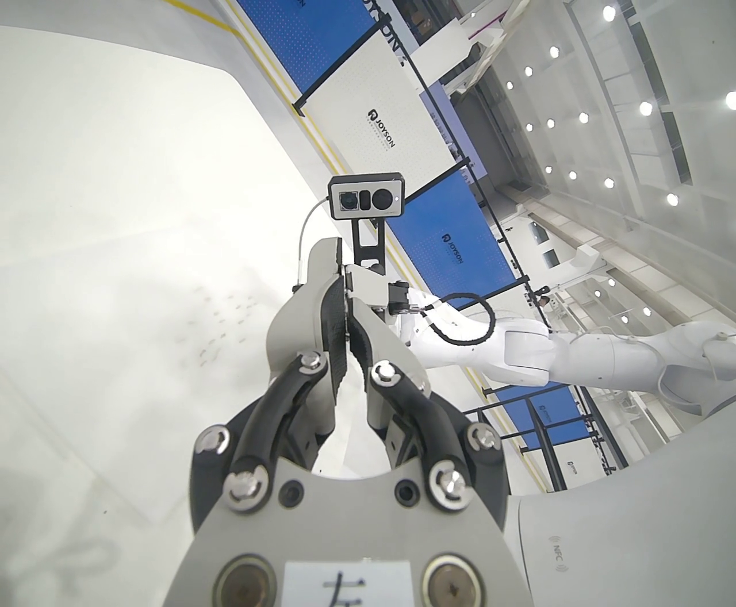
> Is the surface at column 131, row 276 less than 10 cm out from the lens? (Y/N)
N
> Distance of the surface at column 199, row 293 from the lens? [centimetres] No need to be exact.
The depth is 29 cm.
> Guess how far the surface at column 508, row 84 is from the lens. [centimetres] No need to be exact.
It's 743 cm away.
> Work out which of the surface at column 405, row 115 and the surface at column 192, row 203 is closer to the camera.
The surface at column 192, row 203 is in front.
